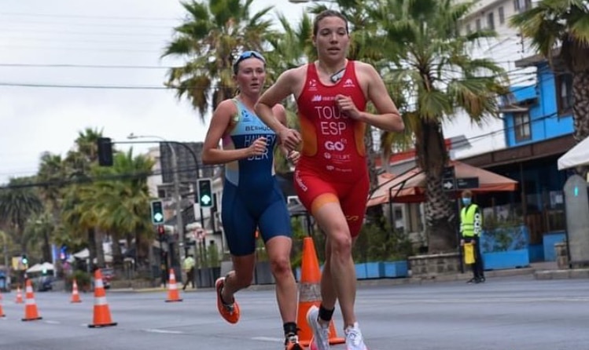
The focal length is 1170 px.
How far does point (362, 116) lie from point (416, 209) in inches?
1562

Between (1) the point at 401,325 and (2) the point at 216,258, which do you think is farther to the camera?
(2) the point at 216,258

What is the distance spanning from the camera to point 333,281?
24.6ft

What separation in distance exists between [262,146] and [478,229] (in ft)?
56.4

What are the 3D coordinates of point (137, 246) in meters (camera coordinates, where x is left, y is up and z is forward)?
(9.19, -4.20, 68.56)

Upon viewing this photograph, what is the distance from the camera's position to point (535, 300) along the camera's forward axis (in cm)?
1473

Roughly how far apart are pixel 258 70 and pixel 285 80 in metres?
0.94

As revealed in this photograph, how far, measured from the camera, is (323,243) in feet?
110

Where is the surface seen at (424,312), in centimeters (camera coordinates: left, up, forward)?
(-163, -173, 1474)

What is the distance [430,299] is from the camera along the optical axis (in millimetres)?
18219

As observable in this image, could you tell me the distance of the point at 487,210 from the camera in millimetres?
38844

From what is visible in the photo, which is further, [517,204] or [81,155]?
[81,155]

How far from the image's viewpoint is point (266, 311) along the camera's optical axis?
59.5ft

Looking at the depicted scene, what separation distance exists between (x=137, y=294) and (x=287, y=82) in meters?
40.5

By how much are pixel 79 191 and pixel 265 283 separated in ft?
116

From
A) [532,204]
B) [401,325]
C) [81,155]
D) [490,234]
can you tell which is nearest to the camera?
[401,325]

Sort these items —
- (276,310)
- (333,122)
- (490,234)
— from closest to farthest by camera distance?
1. (333,122)
2. (276,310)
3. (490,234)

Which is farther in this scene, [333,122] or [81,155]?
[81,155]

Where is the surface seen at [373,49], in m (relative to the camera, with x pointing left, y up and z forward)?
(-2.04, 3.27, 30.44)

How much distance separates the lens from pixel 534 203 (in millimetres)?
39938

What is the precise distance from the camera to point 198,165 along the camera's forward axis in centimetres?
5559

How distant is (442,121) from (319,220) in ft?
75.7

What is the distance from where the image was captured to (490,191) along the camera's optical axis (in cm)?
3209
